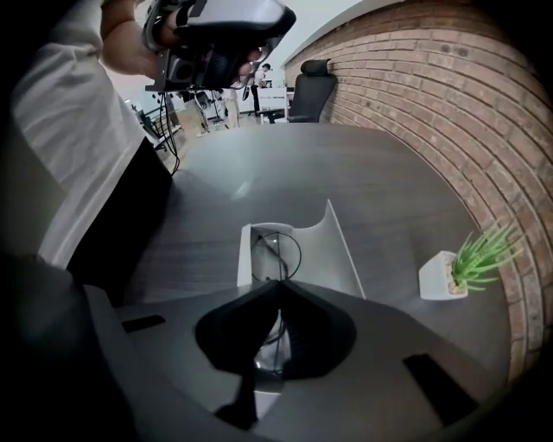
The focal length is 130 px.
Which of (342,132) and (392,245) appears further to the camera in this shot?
(342,132)

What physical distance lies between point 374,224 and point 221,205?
23.0 centimetres

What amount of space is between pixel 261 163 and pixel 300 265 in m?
0.21

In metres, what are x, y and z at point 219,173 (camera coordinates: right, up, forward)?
(-0.124, 0.090, 0.246)

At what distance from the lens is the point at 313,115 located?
3.056ft

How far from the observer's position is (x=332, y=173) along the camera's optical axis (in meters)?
0.23

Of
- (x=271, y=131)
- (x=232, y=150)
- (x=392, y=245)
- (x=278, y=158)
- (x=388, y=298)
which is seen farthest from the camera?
(x=271, y=131)

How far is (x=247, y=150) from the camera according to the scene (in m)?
0.30

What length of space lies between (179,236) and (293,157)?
26.0 cm

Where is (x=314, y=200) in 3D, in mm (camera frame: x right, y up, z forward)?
(53, 26, 191)

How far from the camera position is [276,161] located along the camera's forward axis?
0.26m

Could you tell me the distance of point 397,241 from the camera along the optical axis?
0.471ft

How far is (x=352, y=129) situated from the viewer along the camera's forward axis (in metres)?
0.41

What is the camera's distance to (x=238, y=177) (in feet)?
0.77

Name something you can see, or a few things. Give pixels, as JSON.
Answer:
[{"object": "case", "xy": [338, 255]}]

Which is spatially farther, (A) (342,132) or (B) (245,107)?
(B) (245,107)

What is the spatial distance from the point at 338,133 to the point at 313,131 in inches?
3.43

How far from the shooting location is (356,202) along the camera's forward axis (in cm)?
18.7
